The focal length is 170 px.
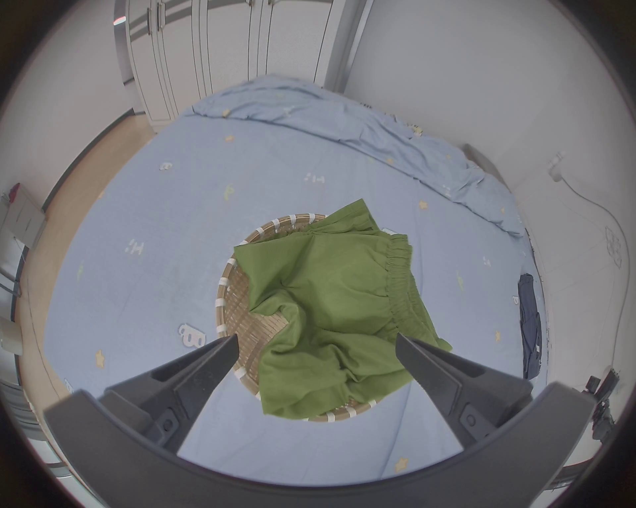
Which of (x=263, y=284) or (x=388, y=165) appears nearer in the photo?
(x=263, y=284)

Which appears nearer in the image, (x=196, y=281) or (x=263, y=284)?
(x=263, y=284)

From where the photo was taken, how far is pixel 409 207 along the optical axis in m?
0.429

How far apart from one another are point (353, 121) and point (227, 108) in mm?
452

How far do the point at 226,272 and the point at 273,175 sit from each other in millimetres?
285

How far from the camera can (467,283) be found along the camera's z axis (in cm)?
36.8

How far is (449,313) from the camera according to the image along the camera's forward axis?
0.320m

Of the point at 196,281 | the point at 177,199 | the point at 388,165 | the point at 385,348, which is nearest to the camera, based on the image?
the point at 385,348

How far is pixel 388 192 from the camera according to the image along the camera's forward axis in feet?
1.429

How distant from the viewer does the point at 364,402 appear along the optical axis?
0.542ft

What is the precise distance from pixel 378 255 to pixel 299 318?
12.2 centimetres

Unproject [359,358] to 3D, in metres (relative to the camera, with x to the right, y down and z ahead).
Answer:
(0.051, 0.127, 0.187)

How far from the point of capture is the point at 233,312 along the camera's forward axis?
18.8cm

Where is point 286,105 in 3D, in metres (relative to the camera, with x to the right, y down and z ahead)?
(-0.106, -0.498, 0.458)

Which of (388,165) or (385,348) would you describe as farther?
(388,165)

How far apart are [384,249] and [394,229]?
0.667ft

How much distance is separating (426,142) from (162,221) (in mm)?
916

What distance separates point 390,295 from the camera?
0.211m

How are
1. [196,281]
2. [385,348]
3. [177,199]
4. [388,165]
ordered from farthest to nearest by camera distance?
[388,165], [177,199], [196,281], [385,348]

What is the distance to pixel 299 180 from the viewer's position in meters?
0.390

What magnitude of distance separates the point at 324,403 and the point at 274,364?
3.03 inches

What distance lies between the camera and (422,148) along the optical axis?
0.493 m

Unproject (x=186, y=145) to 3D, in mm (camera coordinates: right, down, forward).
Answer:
(-397, -330, 384)
